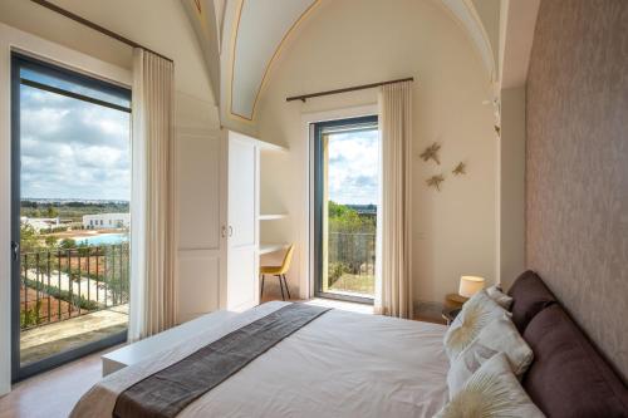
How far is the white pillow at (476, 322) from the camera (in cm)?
151.0
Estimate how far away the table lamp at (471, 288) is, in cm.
293.8
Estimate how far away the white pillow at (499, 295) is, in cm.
167.4
